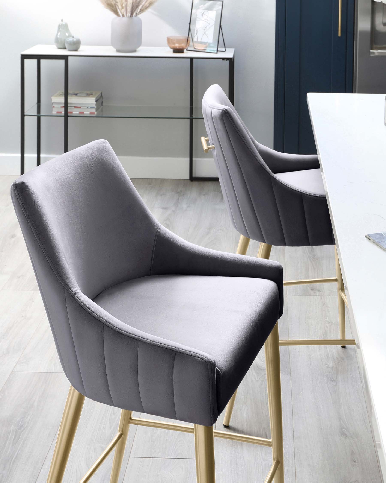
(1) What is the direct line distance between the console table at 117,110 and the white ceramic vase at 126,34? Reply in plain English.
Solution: 44 centimetres or so.
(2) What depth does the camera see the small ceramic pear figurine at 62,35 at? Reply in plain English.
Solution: Depth: 451 centimetres.
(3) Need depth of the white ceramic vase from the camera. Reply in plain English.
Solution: I'd say 442 centimetres.
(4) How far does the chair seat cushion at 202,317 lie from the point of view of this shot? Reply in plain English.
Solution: 223 centimetres or so.
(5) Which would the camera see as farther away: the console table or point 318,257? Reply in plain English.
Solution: That's the console table.
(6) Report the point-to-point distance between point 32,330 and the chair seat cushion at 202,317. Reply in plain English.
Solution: That's roughly 103 centimetres.
